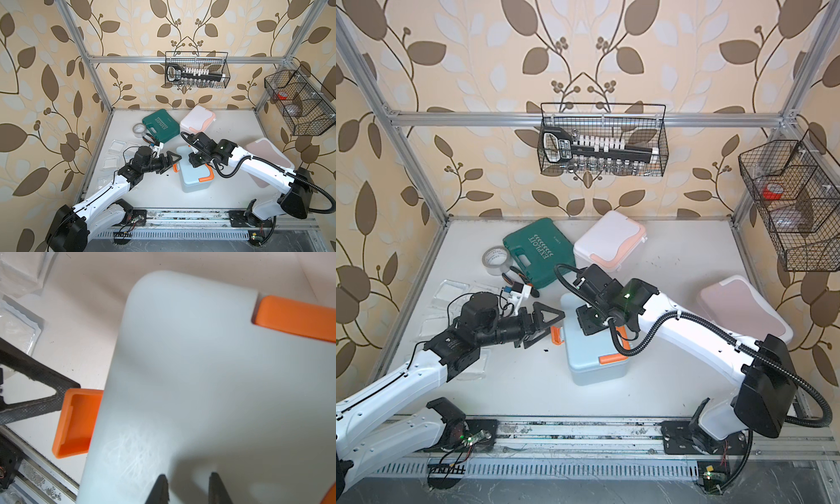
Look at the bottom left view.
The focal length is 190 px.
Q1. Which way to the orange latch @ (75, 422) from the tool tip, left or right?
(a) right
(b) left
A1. (b) left

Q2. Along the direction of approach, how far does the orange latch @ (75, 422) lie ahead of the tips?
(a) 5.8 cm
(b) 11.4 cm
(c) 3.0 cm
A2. (a) 5.8 cm

